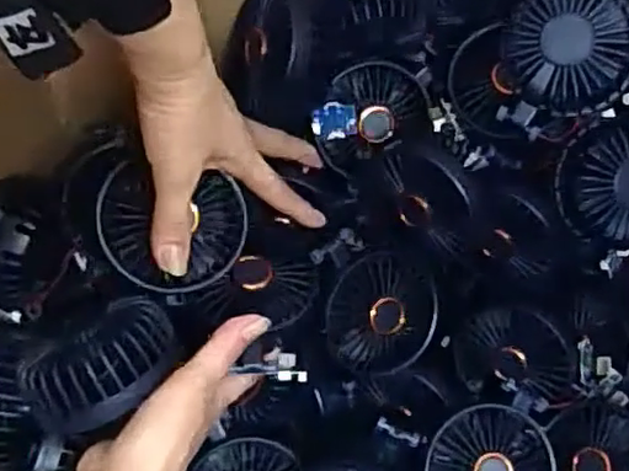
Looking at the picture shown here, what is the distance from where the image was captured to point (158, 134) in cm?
42.3

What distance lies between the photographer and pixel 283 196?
514mm

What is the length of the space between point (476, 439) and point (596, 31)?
0.277m

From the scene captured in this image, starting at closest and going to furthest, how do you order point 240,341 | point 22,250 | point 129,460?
point 129,460 < point 240,341 < point 22,250

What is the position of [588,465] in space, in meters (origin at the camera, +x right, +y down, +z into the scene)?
(0.184, 0.154, 0.499)

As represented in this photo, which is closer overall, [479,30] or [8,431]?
[8,431]

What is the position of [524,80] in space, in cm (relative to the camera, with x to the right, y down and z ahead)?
(13.5, -10.0, 47.9)

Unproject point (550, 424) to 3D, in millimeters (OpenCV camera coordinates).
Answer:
(166, 133, 525)

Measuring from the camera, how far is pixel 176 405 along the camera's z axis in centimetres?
42.6

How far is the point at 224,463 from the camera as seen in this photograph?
21.32 inches

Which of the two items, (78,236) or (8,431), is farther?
(78,236)

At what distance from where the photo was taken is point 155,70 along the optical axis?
16.07 inches

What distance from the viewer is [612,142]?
1.542 feet

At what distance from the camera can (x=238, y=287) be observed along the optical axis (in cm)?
50.1

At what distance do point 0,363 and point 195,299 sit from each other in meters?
0.118

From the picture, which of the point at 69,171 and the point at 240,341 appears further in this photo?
the point at 69,171

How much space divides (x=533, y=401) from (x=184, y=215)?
270 mm

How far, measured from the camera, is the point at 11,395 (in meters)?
0.464

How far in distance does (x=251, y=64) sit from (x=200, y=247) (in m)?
0.129

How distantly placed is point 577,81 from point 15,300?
0.383m

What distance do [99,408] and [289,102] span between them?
248 millimetres

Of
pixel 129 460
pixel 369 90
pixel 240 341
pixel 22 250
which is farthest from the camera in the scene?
pixel 369 90

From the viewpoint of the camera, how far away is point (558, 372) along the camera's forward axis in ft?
1.756
